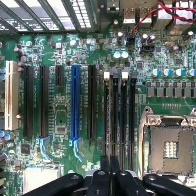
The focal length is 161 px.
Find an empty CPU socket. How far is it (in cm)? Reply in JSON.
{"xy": [170, 147], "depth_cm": 19.2}
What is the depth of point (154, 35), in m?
0.195
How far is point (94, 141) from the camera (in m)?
0.202
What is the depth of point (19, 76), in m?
0.210
